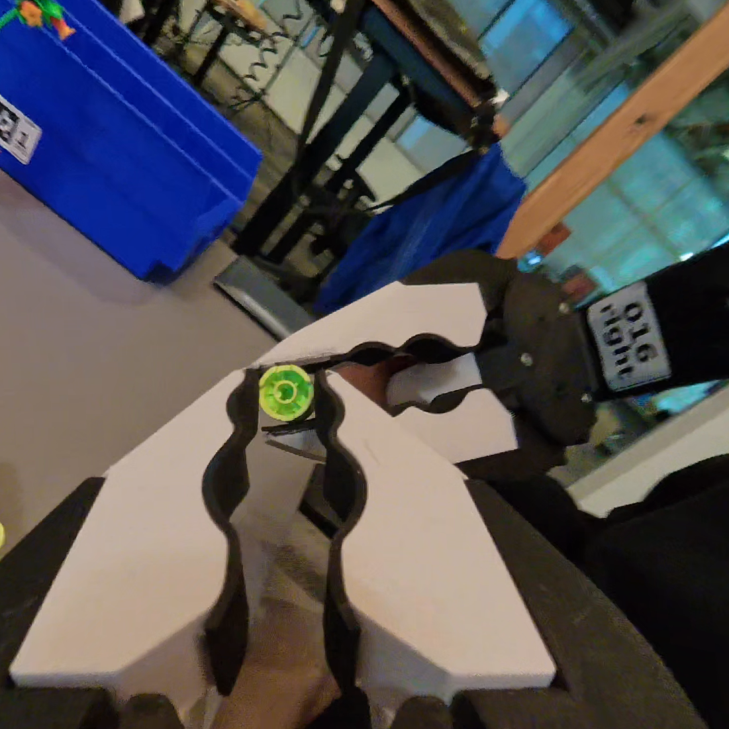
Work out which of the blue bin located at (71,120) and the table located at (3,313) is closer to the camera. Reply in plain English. the table
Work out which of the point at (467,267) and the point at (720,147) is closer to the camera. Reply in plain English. the point at (467,267)
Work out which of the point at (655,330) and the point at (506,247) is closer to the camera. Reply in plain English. the point at (655,330)
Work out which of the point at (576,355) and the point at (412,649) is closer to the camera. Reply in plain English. the point at (412,649)
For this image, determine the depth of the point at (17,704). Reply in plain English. Around 2.0 inches.
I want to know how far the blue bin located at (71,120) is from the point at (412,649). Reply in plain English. Estimated: 16.4 inches.
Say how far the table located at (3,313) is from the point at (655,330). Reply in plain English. Just about 12.5 inches.
